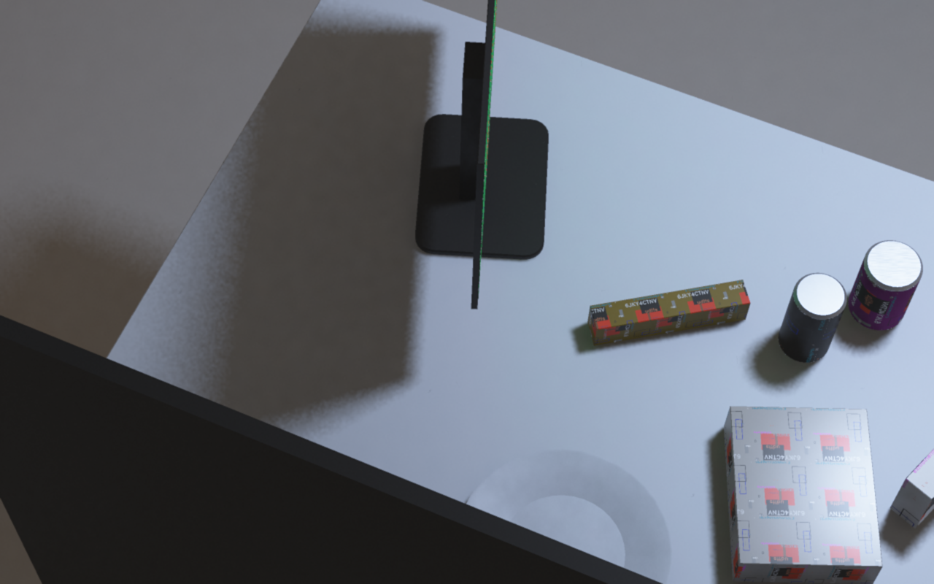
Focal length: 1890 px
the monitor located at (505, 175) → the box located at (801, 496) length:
60 centimetres
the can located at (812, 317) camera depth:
230 centimetres
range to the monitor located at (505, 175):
253 centimetres
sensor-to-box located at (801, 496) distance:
225 centimetres
